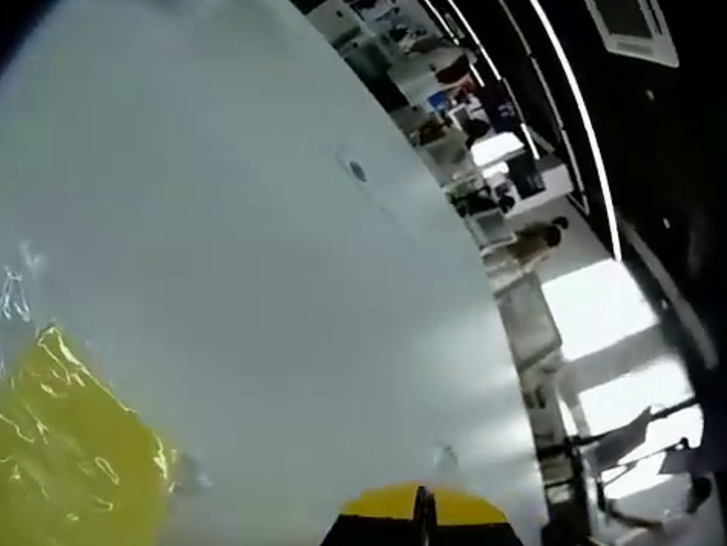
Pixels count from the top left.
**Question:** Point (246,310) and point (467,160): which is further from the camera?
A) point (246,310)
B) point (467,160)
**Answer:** B)

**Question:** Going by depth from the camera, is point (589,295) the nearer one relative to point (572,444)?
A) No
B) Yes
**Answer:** A)

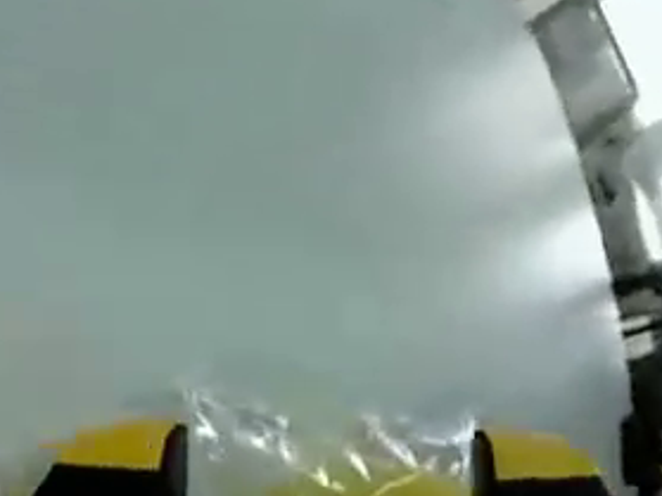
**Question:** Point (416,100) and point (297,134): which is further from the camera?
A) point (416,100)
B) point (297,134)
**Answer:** A)

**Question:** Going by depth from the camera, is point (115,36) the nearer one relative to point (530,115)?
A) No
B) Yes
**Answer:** B)

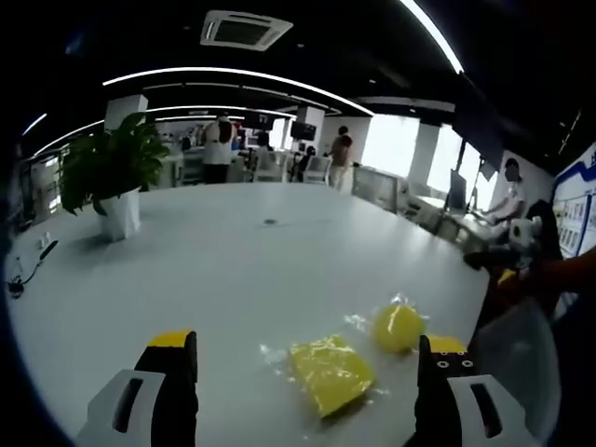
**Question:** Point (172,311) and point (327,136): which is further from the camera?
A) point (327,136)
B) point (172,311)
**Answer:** A)

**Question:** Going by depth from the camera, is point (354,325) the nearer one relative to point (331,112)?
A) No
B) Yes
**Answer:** B)

